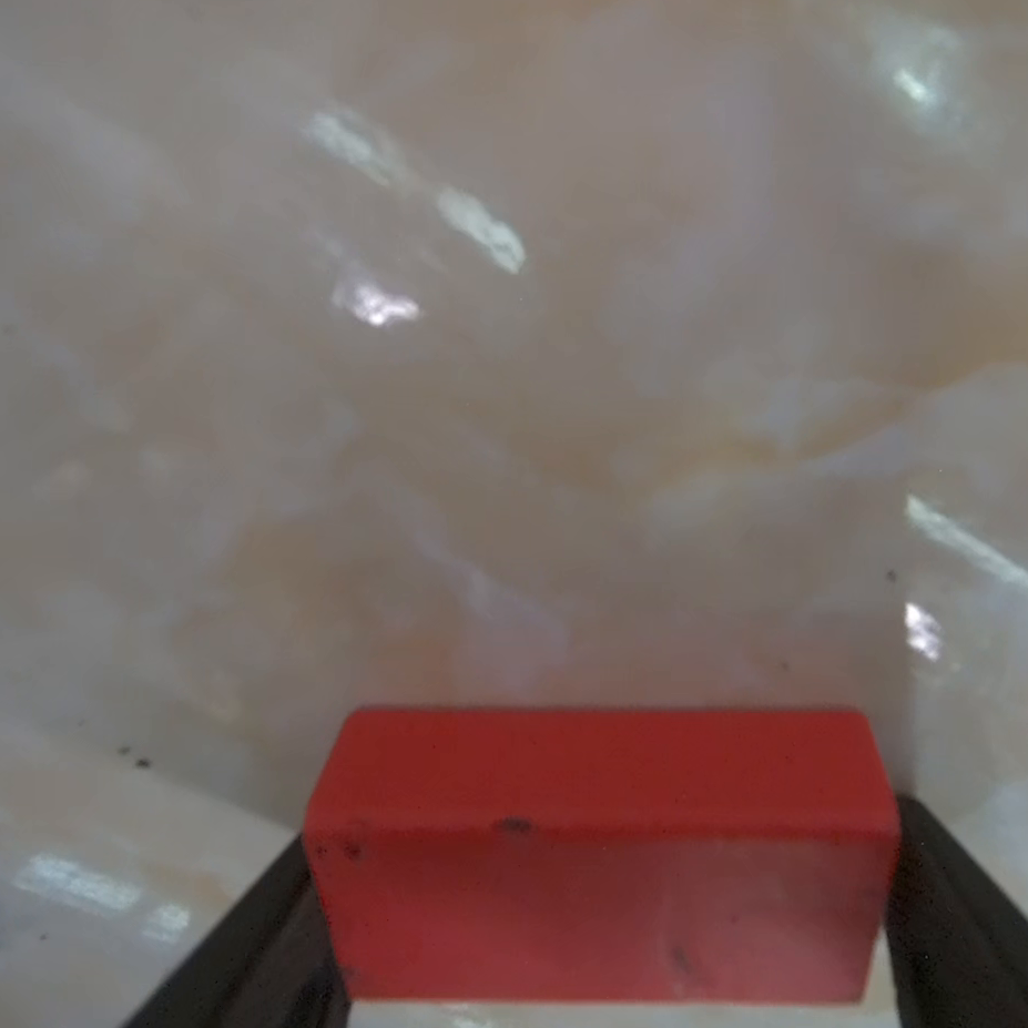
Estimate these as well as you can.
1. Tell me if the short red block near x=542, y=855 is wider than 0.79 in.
yes
